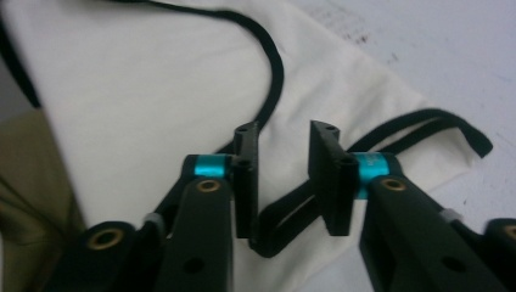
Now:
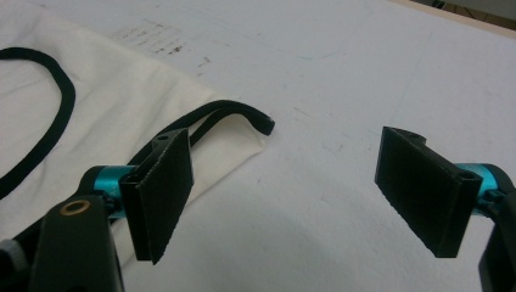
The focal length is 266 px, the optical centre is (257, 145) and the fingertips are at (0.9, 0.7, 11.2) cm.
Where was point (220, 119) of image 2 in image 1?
[441, 130]
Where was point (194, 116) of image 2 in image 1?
[412, 118]
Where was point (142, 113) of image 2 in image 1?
[348, 100]
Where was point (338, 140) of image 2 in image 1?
out of view
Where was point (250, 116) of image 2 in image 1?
[468, 133]
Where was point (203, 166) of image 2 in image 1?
[417, 172]
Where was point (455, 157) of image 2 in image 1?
out of view
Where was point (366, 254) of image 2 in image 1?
out of view
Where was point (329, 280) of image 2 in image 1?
out of view
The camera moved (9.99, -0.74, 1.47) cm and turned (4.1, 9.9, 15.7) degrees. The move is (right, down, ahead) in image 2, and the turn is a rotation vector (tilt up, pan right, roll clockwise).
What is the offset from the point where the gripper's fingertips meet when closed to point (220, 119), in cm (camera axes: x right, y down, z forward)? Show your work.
Same point in image 1: (441, 130)
Lens distortion: small
Corrected for the turn = (441, 130) rotated by (-4.1, -9.9, -15.7) degrees = (372, 111)
Disparity in x = 372 - 220 = 152 px
Pixels from centre = 372 - 257 = 115 px
Depth = (focal length × move right - pixels from centre × move ahead) / disparity = (266 × 9.99 - 115 × 1.47) / 152 = (2657.34 - 169.05) / 152 = 2488.29 / 152 = 16.4 cm
Right of the camera = (x - centre x) × depth / focal length = (220 - 257) × 16.4 / 266 = -2.3 cm
Down from the camera = (y - centre y) × depth / focal length = (119 - 145) × 16.4 / 266 = -1.6 cm
Offset = (right, down, depth) - fingertips = (-2.3, -1.6, 16.4) - (0.9, 0.7, 11.2) = (-3.2, -2.3, 5.2) cm
Between the fingers? no
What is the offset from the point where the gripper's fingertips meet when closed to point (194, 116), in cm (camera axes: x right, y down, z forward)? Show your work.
Same point in image 1: (412, 118)
Lens distortion: small
Corrected for the turn = (412, 118) rotated by (-4.1, -9.9, -15.7) degrees = (346, 107)
Disparity in x = 346 - 194 = 152 px
Pixels from centre = 346 - 257 = 89 px
Depth = (focal length × move right - pixels from centre × move ahead) / disparity = (266 × 9.99 - 89 × 1.47) / 152 = (2657.34 - 130.83) / 152 = 2526.51 / 152 = 16.6 cm
Right of the camera = (x - centre x) × depth / focal length = (194 - 257) × 16.6 / 266 = -3.9 cm
Down from the camera = (y - centre y) × depth / focal length = (116 - 145) × 16.6 / 266 = -1.8 cm
Offset = (right, down, depth) - fingertips = (-3.9, -1.8, 16.6) - (0.9, 0.7, 11.2) = (-4.8, -2.5, 5.4) cm
Between the fingers? no
